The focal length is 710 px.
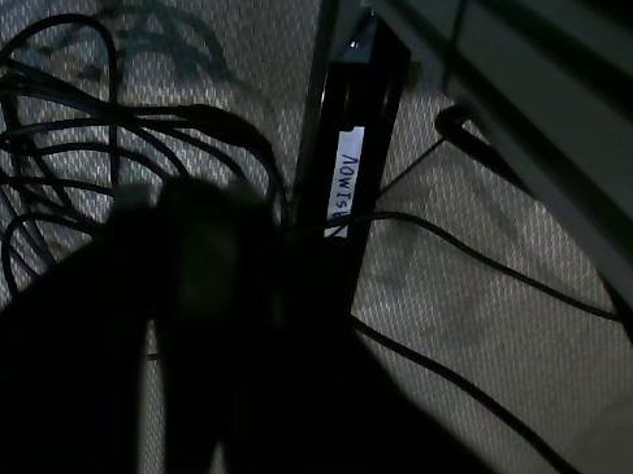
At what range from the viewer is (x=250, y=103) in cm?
60.5

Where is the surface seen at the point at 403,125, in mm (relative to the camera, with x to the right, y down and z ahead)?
(73, -98, 663)

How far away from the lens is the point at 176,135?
60.1 centimetres

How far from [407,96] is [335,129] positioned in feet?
0.258

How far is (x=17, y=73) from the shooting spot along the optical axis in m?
0.556

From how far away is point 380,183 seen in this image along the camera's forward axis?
0.646 meters

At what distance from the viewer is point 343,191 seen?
0.637 metres

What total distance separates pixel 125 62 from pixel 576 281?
509 mm

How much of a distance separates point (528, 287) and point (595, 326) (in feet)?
0.331

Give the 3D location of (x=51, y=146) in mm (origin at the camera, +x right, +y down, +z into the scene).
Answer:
(-230, -80, 591)

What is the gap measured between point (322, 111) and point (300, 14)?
0.078 m

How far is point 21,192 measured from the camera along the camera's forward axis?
1.998 feet

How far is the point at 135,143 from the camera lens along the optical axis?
1.968ft

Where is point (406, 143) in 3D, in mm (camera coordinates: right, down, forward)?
(77, -83, 673)

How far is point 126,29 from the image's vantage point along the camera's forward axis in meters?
0.558

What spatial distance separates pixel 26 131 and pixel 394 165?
1.093ft

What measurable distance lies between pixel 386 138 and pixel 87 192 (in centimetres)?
26.5

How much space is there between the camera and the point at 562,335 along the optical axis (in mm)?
820
